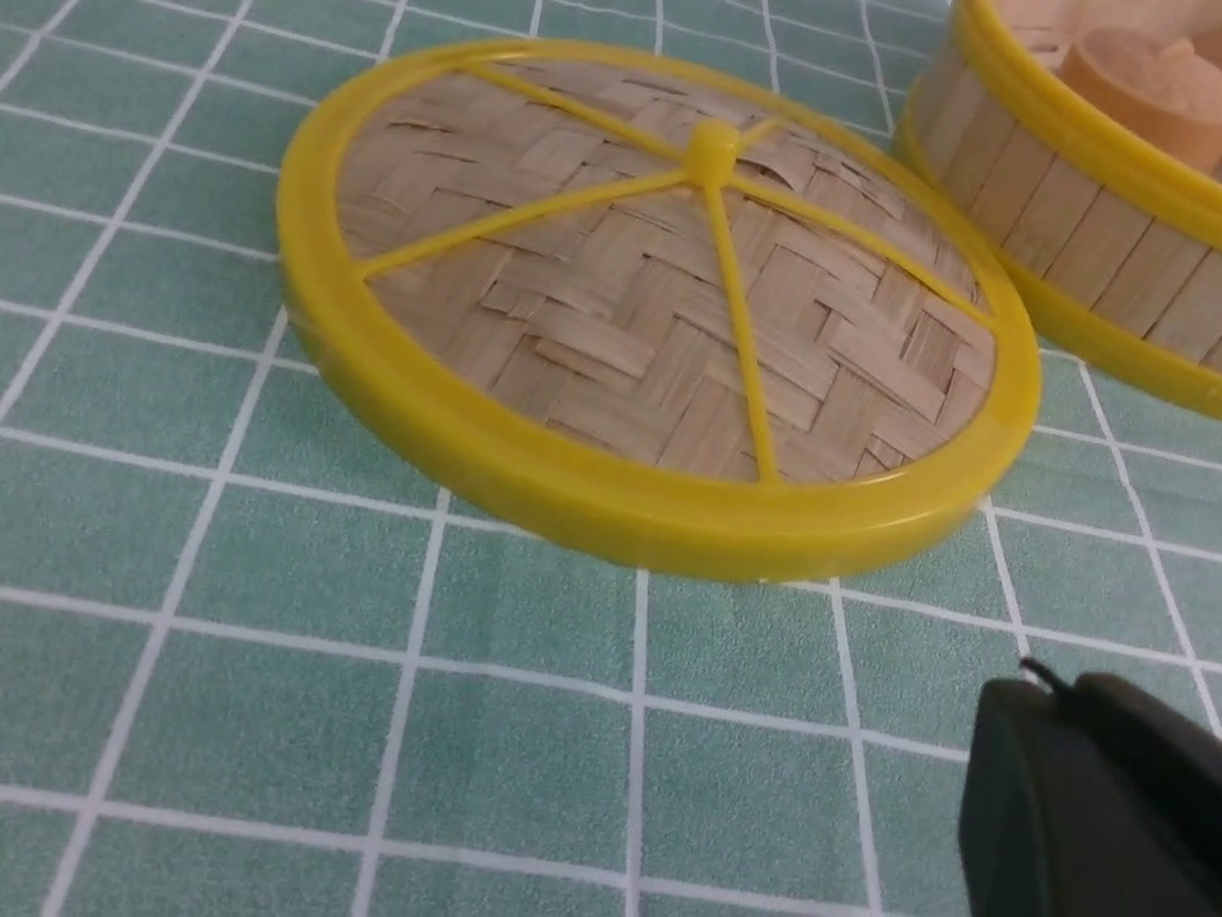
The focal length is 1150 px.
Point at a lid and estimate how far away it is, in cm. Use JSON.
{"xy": [654, 320], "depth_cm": 28.2}
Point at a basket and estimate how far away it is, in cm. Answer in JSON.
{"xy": [1125, 256], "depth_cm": 34.9}
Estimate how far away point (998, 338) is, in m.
0.333
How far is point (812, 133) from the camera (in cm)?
39.0
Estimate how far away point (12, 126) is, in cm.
31.6
